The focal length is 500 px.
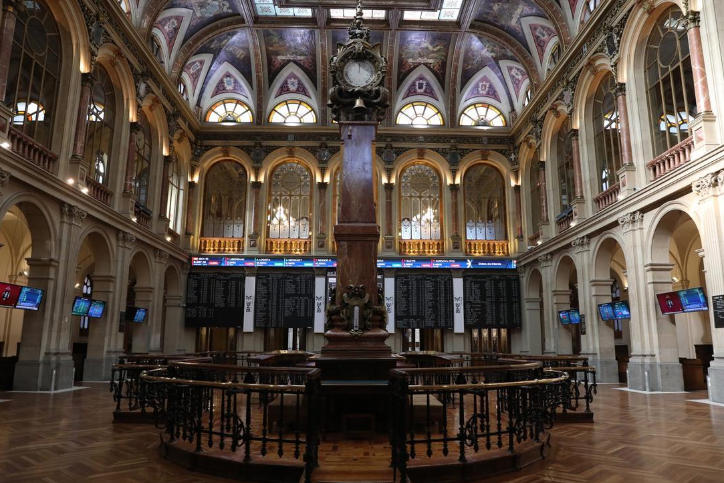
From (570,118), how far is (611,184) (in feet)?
9.56

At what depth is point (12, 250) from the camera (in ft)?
65.2

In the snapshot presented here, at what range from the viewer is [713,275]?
1024 centimetres

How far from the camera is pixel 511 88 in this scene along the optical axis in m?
23.1

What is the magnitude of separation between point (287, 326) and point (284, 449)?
15.6m

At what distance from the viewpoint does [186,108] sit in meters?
21.2

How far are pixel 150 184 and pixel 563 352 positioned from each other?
16.7 m

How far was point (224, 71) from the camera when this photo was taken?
76.1ft

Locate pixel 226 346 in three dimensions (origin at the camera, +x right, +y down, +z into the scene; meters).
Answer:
(-6.00, 4.63, 22.14)

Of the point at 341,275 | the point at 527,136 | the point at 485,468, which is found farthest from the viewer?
the point at 527,136

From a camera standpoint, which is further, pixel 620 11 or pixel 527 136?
pixel 527 136

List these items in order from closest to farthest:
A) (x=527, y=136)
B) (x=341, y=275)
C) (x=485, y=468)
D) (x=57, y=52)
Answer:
1. (x=485, y=468)
2. (x=341, y=275)
3. (x=57, y=52)
4. (x=527, y=136)

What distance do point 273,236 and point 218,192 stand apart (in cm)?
351

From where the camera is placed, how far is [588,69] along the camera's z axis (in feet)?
51.3

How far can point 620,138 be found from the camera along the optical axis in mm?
14091

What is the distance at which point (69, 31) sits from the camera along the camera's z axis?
1302 cm

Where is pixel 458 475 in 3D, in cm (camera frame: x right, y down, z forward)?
(97, 235, 498)

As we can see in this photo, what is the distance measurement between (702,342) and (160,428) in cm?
1937

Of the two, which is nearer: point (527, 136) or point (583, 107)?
point (583, 107)

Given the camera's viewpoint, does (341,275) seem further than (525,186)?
No

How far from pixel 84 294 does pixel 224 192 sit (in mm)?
8233

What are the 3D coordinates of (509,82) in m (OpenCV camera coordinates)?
(6.90, -7.44, 23.00)

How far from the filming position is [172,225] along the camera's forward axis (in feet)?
70.5
